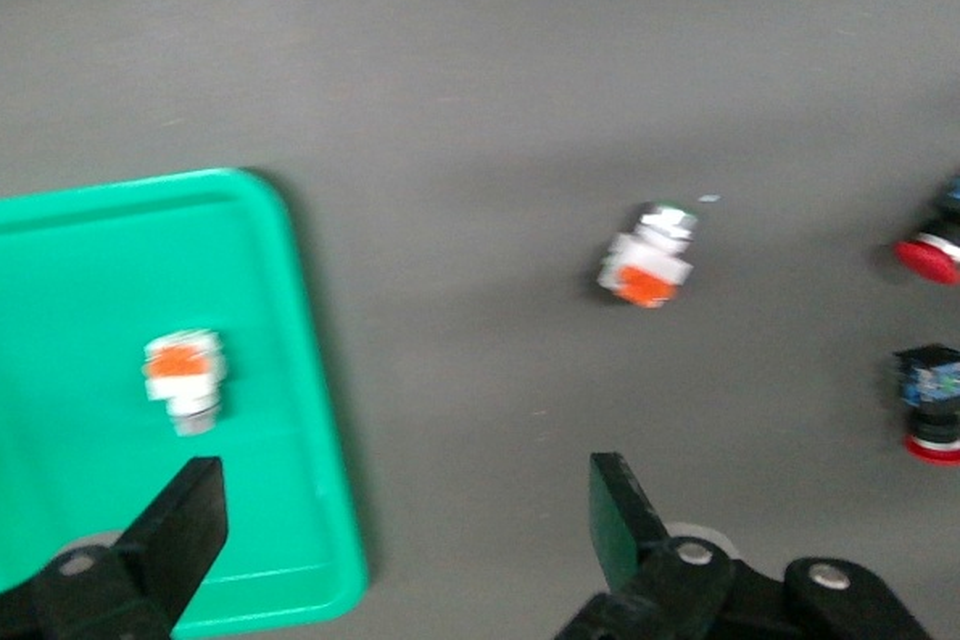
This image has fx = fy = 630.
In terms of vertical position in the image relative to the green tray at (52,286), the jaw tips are further down.
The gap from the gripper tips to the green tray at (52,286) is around 347 mm.
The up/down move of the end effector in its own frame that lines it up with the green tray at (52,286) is 24 mm up.
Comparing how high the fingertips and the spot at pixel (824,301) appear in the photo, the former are lower.
